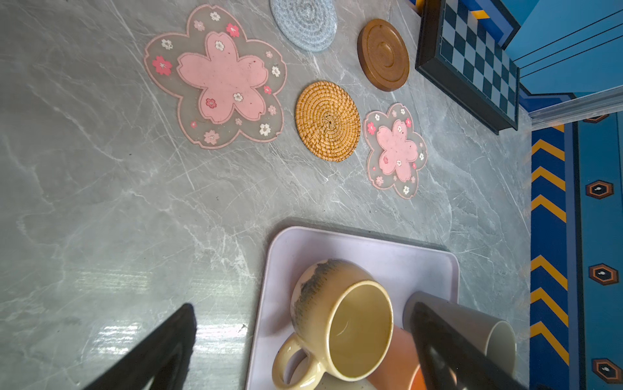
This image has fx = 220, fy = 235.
- Looking at this photo, what's the depth of the beige cup near 340,324, in centimetres? Format: JSON
- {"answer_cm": 25.4}
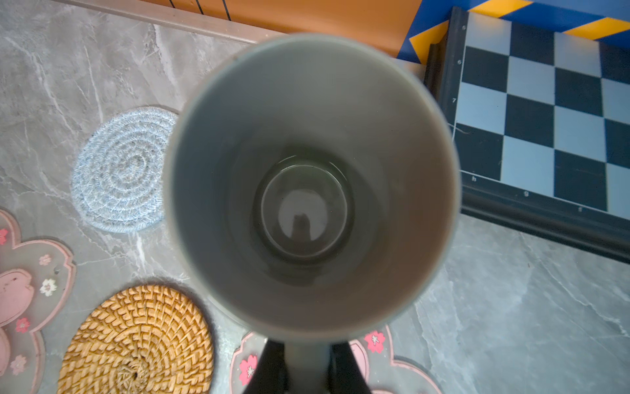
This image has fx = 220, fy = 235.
- Looking at this photo, what's the depth of the bench near 511,307, in centimetres? Format: JSON
- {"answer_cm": 17.0}
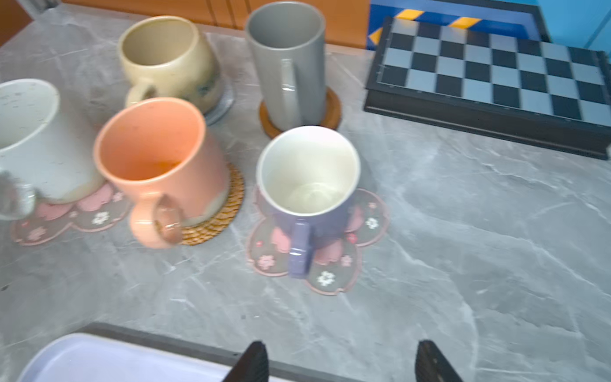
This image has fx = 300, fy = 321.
- Looking at this photo, what's the depth of point 469,50, in centimetres? Format: JSON
- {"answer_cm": 39.1}
